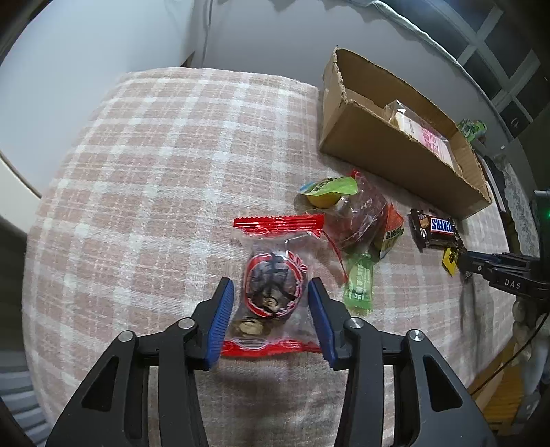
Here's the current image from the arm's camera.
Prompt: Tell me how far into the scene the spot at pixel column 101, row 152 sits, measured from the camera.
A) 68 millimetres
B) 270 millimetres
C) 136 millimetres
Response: C

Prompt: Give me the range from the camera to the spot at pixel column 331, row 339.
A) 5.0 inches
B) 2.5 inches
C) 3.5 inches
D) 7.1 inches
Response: B

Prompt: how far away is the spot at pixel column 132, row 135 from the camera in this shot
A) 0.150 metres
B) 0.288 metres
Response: A

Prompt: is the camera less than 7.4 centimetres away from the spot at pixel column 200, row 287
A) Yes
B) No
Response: B

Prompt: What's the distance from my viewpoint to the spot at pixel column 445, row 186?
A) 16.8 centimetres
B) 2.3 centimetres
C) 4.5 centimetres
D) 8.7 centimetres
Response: A

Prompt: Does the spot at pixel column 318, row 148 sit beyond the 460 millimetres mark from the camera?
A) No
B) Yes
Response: A

